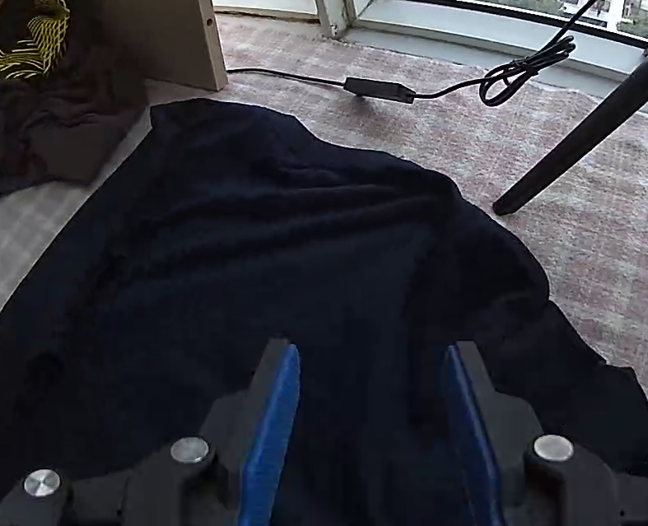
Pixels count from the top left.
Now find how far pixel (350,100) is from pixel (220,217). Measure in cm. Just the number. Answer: 15.9
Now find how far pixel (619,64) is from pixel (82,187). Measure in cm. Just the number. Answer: 52.4
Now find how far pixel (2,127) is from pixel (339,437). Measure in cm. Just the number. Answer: 46.8
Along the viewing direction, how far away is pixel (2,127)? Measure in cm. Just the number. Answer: 45.7
